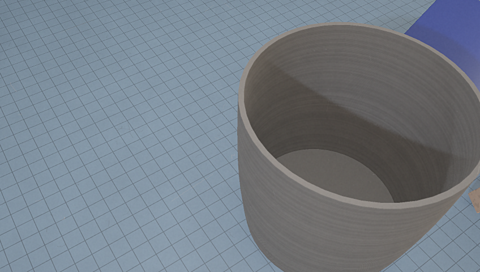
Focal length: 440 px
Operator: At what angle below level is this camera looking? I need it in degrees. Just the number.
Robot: 51
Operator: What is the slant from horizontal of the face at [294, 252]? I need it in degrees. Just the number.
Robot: 85
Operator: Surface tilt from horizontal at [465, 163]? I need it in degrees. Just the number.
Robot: 89
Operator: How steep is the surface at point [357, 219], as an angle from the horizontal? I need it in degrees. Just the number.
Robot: 90
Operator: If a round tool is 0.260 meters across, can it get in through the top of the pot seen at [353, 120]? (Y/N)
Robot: N
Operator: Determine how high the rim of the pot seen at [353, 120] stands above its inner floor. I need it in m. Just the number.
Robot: 0.134
